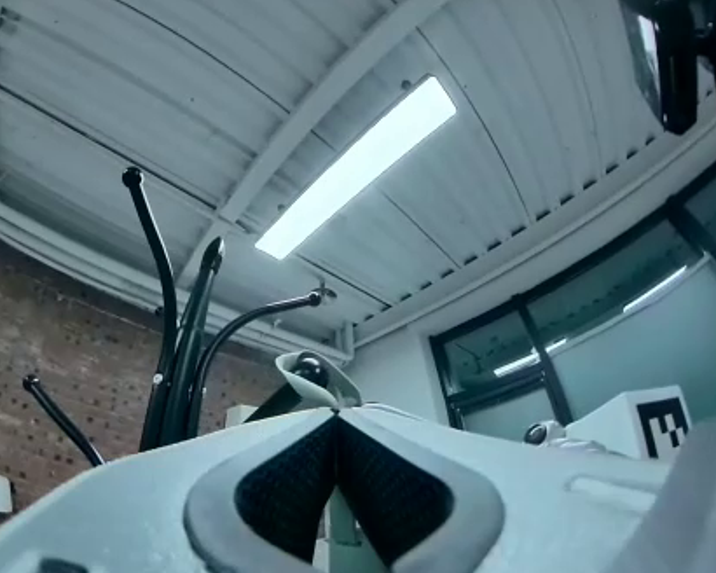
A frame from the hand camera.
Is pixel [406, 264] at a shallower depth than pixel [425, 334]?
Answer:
Yes
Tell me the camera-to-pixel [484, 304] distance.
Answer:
7.7 ft
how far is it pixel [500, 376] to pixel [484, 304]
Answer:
2.1 ft
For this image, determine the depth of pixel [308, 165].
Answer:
4.6 ft
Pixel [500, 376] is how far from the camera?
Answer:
6.9 ft
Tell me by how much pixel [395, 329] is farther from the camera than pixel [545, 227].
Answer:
2.5 ft
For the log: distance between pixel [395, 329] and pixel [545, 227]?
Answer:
5.5 ft
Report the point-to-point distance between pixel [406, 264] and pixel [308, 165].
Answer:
3.9 ft
